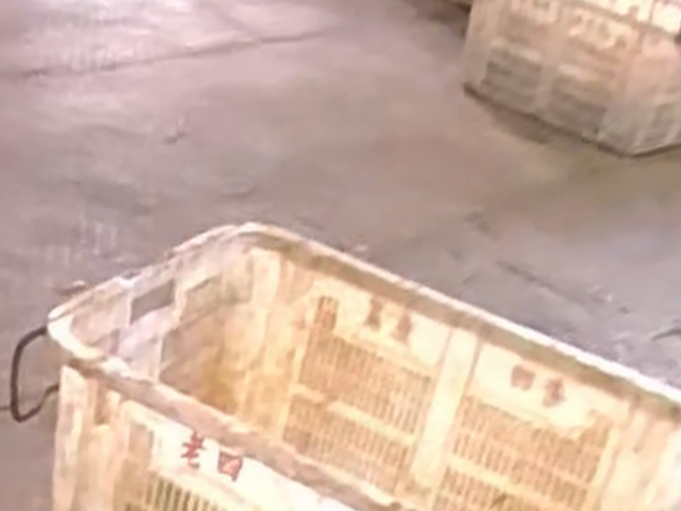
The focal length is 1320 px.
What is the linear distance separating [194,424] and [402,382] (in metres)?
0.411

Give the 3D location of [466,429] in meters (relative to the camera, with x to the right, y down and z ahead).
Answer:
(0.148, 0.206, 1.576)

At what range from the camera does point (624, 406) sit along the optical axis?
4.805 feet

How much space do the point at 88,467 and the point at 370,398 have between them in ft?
1.381

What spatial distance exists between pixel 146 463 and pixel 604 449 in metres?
0.520

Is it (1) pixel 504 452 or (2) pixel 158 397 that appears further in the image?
(1) pixel 504 452

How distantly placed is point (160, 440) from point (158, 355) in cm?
28.3

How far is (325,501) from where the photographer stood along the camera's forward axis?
1208mm

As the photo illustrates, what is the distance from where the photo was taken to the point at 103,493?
54.37 inches

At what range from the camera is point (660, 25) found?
2.722 metres

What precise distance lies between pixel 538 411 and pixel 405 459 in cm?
20.4

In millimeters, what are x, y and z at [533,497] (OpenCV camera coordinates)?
(225, 285, 1568)

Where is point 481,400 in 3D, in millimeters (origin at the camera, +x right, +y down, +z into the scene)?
(163, 170, 1555)

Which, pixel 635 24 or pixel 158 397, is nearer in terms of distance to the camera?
pixel 158 397

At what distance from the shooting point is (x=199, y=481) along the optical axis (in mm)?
1295

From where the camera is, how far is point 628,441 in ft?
4.863

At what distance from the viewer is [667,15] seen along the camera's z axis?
272.1cm

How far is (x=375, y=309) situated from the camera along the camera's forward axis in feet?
5.237

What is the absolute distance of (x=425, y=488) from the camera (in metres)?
1.628

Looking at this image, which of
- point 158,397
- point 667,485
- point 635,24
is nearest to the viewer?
point 158,397

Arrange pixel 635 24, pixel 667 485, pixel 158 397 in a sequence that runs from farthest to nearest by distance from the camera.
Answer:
pixel 635 24, pixel 667 485, pixel 158 397

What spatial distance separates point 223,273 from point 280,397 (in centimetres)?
18.9

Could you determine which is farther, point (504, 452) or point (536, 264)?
point (536, 264)
